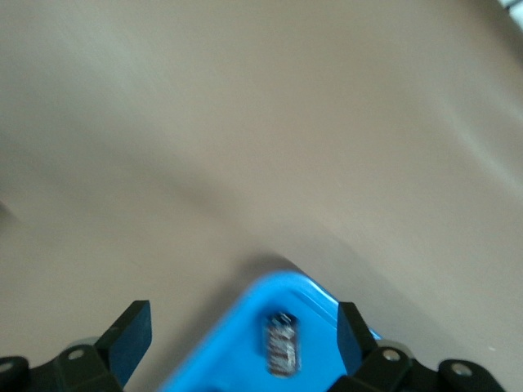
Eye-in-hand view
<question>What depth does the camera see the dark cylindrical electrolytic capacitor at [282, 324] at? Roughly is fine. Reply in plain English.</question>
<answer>From the lens, the dark cylindrical electrolytic capacitor at [282, 324] is about 28 cm away.</answer>
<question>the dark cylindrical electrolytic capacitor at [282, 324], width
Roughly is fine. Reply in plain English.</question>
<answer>The real width of the dark cylindrical electrolytic capacitor at [282, 324] is roughly 3 cm.</answer>
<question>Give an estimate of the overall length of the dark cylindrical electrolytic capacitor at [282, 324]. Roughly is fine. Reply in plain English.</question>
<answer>Taking its longest dimension, the dark cylindrical electrolytic capacitor at [282, 324] measures about 5 cm.</answer>
